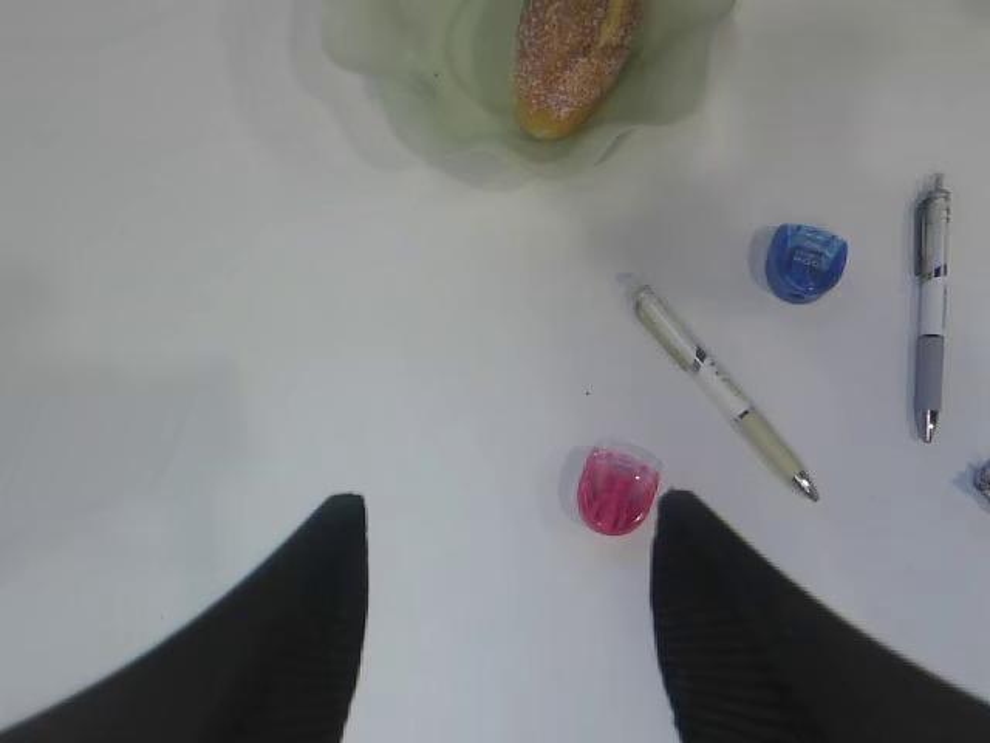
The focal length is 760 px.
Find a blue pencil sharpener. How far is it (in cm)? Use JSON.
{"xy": [806, 256], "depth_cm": 40.2}
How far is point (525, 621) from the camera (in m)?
0.38
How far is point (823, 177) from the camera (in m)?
0.43
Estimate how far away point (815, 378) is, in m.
0.41
